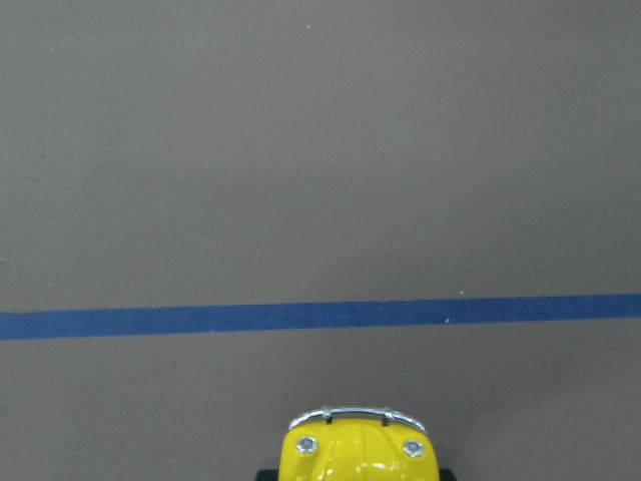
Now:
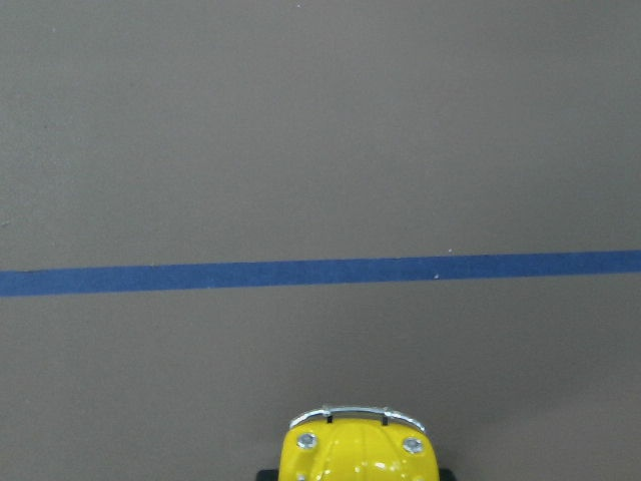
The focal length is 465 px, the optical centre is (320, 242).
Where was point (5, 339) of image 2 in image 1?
[2, 385]
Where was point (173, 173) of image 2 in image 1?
[176, 208]
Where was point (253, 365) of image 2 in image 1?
[258, 414]
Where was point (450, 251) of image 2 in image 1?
[461, 293]
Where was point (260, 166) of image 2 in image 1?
[267, 201]
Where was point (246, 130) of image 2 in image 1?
[253, 162]
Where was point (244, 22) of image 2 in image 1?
[251, 43]
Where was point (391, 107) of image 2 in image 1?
[403, 138]
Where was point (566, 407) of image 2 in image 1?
[575, 457]
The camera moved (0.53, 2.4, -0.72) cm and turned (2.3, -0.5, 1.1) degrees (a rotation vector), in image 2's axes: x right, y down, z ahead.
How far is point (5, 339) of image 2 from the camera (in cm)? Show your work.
Match in image 1: (2, 385)
Lens distortion: small
Corrected for the turn = (2, 385) rotated by (-2.3, 0.5, -1.1) degrees = (7, 411)
Parallax in y = 411 - 339 = 72 px
Pixels from centre = 411 - 242 = 169 px
Depth = (focal length × move down - pixels from centre × move ahead) / parallax = (465 × 2.4 - 169 × (-0.72)) / 72 = (1116 - (-121.68)) / 72 = 1237.68 / 72 = 17.2 cm
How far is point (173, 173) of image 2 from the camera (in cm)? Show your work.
Match in image 1: (176, 208)
Lens distortion: small
Corrected for the turn = (176, 208) rotated by (-2.3, 0.5, -1.1) degrees = (180, 230)
Parallax in y = 230 - 173 = 57 px
Pixels from centre = 230 - 242 = -12 px
Depth = (focal length × move down - pixels from centre × move ahead) / parallax = (465 × 2.4 - (-12) × (-0.72)) / 57 = (1116 - 8.64) / 57 = 1107.36 / 57 = 19.4 cm
